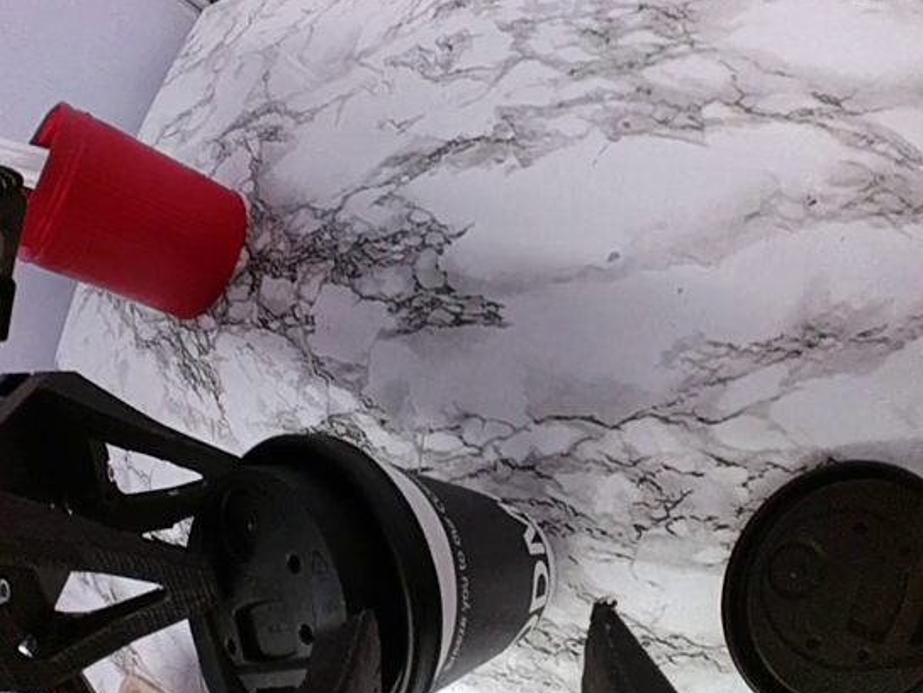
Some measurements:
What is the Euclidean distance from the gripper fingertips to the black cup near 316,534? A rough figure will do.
Around 0.05 m to the black cup near 316,534.

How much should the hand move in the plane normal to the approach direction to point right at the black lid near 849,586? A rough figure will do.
It's 0.11 m to the right and 0.04 m down.

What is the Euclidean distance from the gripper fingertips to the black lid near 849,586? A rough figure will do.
Around 0.12 m to the black lid near 849,586.

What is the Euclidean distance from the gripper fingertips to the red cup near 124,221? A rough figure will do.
Around 0.33 m to the red cup near 124,221.

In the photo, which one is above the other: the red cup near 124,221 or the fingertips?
In the photo, the red cup near 124,221 is above the fingertips.

